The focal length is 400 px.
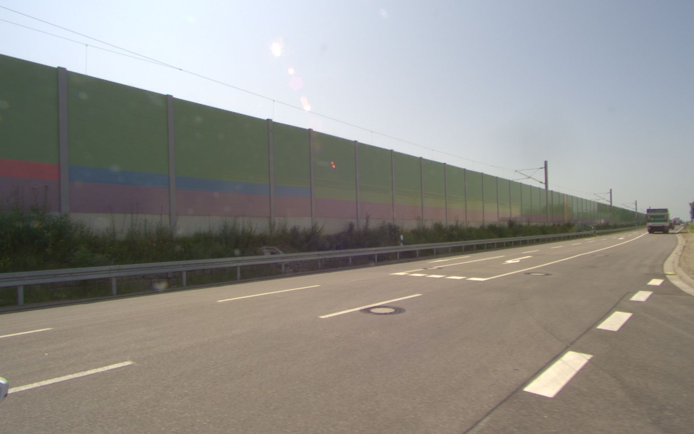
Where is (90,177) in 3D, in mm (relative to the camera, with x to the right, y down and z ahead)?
(-8755, -1280, 13856)

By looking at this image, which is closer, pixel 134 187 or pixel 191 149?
pixel 134 187

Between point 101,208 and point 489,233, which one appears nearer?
point 101,208

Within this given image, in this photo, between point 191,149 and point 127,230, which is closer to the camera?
point 127,230

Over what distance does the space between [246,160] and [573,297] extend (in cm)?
1447

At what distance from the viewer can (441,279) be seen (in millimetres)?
11781

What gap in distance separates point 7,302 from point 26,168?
4.55 m

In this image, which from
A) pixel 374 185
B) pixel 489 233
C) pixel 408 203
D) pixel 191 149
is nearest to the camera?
pixel 191 149

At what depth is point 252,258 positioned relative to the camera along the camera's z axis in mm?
14664

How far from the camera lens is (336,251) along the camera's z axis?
17969 mm

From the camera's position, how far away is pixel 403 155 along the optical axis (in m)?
28.2

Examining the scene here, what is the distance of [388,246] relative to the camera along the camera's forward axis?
24.1m

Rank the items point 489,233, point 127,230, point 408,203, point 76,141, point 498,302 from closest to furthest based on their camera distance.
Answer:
point 498,302 → point 76,141 → point 127,230 → point 408,203 → point 489,233

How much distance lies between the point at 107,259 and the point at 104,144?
4070 mm

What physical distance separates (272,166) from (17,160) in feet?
31.4

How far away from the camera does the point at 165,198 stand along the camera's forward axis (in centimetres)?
1567

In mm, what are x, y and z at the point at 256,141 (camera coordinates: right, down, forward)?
(-4252, -3421, 18966)

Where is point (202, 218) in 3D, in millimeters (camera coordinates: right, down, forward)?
(-6025, 68, 16778)

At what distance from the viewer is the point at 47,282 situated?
10.2 meters

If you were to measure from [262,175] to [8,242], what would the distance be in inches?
383

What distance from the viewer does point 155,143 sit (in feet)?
51.0

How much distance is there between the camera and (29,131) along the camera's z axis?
12735 mm

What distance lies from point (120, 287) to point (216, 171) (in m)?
6.50
